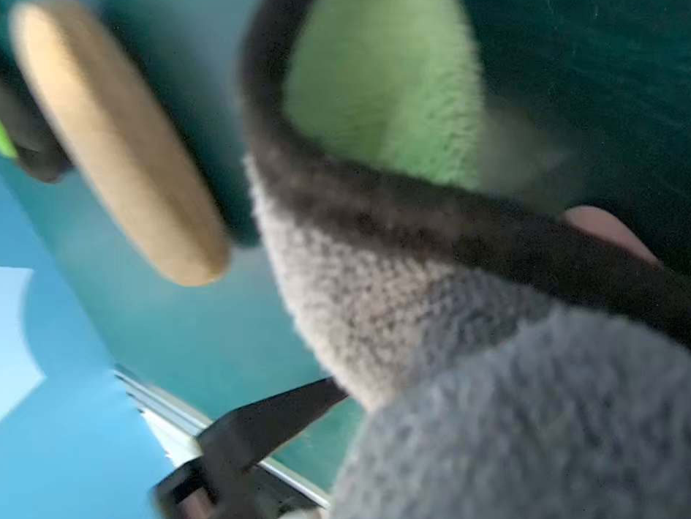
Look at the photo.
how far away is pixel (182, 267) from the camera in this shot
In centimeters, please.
30.6 centimetres.

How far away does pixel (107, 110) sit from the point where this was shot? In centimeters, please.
27.3 centimetres.

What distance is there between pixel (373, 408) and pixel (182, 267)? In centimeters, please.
24.2 centimetres.

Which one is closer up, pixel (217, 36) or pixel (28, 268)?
Pixel (217, 36).

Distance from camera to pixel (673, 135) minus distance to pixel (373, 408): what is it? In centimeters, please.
2.3 centimetres.

